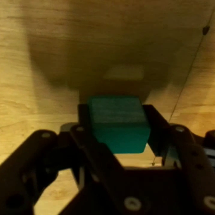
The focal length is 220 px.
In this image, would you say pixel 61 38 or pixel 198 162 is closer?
pixel 198 162

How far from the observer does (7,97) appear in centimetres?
14.9

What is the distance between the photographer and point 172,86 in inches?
6.49

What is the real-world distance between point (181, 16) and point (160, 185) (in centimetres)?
9.8

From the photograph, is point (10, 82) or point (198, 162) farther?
point (10, 82)

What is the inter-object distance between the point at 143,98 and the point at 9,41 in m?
0.100

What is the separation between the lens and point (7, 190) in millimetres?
75

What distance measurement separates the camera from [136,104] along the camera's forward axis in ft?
0.491

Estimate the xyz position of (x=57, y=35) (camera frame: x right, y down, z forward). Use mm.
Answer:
(-30, -44, 129)

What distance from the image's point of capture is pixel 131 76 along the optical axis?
0.506ft

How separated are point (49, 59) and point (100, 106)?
0.045m

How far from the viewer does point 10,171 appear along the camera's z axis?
0.279 ft

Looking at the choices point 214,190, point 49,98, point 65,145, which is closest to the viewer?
point 214,190

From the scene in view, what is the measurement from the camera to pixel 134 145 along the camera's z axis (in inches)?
5.55

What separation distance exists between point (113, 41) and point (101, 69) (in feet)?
0.065

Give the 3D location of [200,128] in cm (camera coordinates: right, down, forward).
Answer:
(7.6, 1.7, 19.4)

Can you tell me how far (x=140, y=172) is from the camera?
0.311 ft
